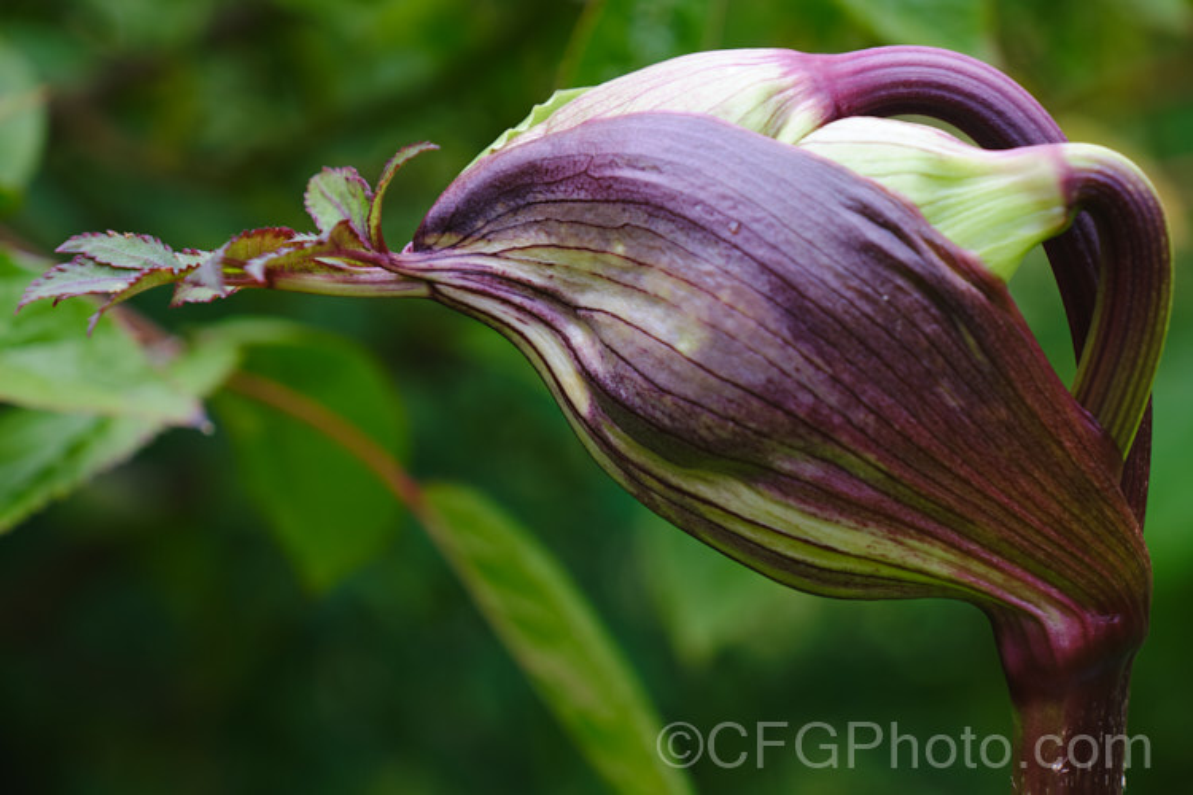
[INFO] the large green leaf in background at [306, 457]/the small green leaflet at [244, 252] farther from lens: large green leaf in background
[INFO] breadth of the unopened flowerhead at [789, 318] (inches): 2.2
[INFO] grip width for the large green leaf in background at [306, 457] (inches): 1.3
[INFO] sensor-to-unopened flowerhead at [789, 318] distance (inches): 7.5
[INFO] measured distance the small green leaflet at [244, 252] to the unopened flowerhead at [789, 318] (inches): 2.4
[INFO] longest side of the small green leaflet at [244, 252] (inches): 1.6
